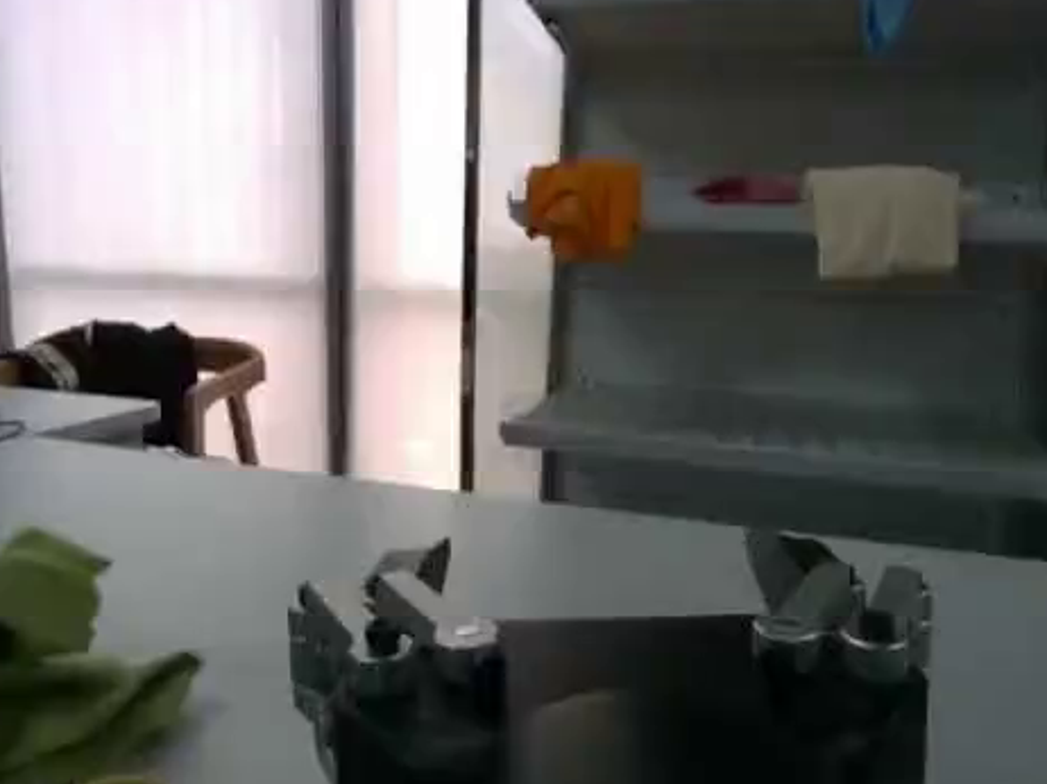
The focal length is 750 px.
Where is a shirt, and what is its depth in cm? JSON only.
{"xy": [41, 597], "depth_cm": 32.8}
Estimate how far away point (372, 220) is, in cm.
194.2
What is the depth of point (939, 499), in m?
1.430
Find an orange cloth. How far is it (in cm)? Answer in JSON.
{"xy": [583, 202], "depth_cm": 115.6}
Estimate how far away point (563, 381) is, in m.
1.615
